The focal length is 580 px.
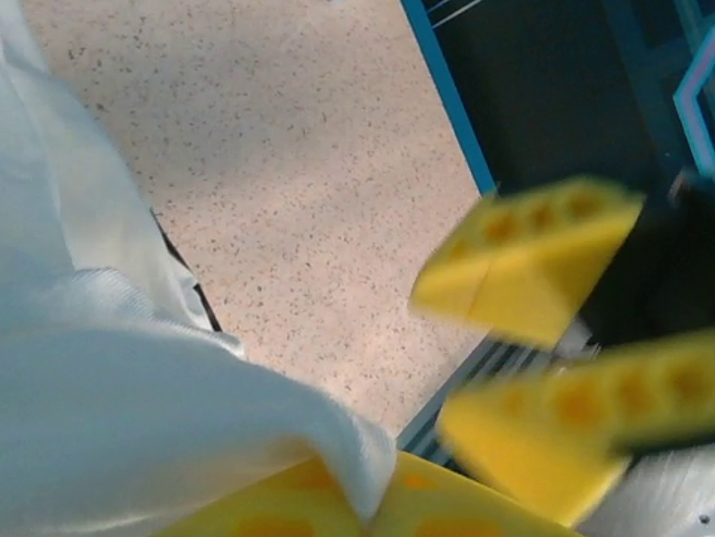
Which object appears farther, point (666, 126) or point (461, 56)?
point (461, 56)

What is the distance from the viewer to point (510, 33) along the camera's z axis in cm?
62.3

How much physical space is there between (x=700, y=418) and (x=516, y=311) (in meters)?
0.064

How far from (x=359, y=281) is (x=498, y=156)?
308 millimetres

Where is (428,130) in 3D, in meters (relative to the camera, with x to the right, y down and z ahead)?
(0.072, -0.140, 0.591)

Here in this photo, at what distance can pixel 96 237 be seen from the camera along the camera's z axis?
30.2cm

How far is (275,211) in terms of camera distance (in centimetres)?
40.9

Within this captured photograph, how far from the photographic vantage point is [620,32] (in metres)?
0.566

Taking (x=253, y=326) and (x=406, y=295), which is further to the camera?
(x=406, y=295)

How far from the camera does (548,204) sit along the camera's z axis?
0.164m

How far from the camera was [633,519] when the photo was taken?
129 mm

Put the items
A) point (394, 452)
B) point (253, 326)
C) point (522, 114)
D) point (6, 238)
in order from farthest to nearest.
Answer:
point (522, 114)
point (253, 326)
point (6, 238)
point (394, 452)

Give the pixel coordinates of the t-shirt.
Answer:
[45, 406]

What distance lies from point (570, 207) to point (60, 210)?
0.241 m

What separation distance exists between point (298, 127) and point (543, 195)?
12.19 inches

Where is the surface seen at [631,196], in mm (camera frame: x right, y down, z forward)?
(75, -20, 159)

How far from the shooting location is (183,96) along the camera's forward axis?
1.222 feet

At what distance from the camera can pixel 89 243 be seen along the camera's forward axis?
29.6cm
